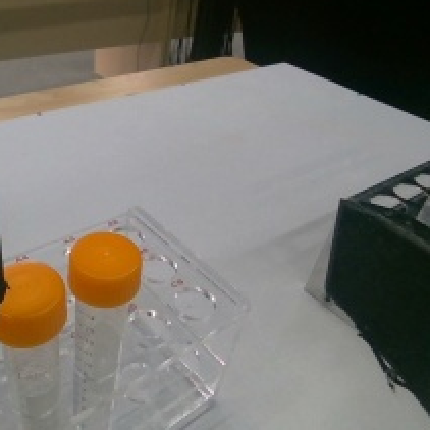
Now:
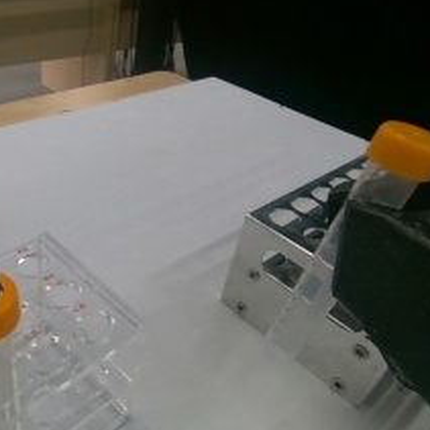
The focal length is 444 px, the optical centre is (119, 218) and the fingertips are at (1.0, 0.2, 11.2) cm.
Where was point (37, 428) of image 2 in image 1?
[130, 406]
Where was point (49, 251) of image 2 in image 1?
[141, 225]
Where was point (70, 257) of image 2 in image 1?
[164, 232]
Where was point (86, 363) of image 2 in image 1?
[188, 340]
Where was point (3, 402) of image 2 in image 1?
[106, 374]
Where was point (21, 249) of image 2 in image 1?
[112, 222]
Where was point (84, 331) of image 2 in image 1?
[183, 307]
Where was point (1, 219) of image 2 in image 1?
[75, 196]
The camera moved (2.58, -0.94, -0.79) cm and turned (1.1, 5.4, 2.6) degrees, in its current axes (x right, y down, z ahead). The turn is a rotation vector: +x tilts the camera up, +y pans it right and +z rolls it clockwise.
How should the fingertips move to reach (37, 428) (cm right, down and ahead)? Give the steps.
Match in image 1: (130, 406)
Lens distortion: small
Without the rotation = (130, 406) rotated by (-1.1, -5.4, -2.6) degrees = (97, 417)
Disparity in x = 97 - 37 = 60 px
Pixels from centre = 97 - 119 = -22 px
Depth = (focal length * move right - pixels from centre * move ahead) / disparity = (444 * 2.58 - (-22) * (-0.79)) / 60 = (1145.52 - 17.38) / 60 = 1128.14 / 60 = 18.8 cm
Right of the camera = (x - centre x) * depth / focal length = (37 - 119) * 18.8 / 444 = -3.5 cm
Down from the camera = (y - centre y) * depth / focal length = (428 - 218) * 18.8 / 444 = 8.9 cm
Offset = (right, down, depth) - fingertips = (-3.5, 8.9, 18.8) - (1.0, 0.2, 11.2) = (-4.5, 8.7, 7.6) cm
If I closed now, would that point be between the fingertips? no
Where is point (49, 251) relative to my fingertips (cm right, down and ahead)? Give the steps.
Match in image 1: (141, 225)
Lens distortion: small
Without the rotation = (141, 225) rotated by (-1.1, -5.4, -2.6) degrees = (100, 233)
Disparity in x = 100 - 49 = 51 px
Pixels from centre = 100 - 119 = -19 px
Depth = (focal length * move right - pixels from centre * move ahead) / disparity = (444 * 2.58 - (-19) * (-0.79)) / 51 = (1145.52 - 15.01) / 51 = 1130.51 / 51 = 22.2 cm
Right of the camera = (x - centre x) * depth / focal length = (49 - 119) * 22.2 / 444 = -3.5 cm
Down from the camera = (y - centre y) * depth / focal length = (251 - 218) * 22.2 / 444 = 1.7 cm
Offset = (right, down, depth) - fingertips = (-3.5, 1.7, 22.2) - (1.0, 0.2, 11.2) = (-4.5, 1.5, 11.0) cm
If I closed now, would that point be between the fingertips? no
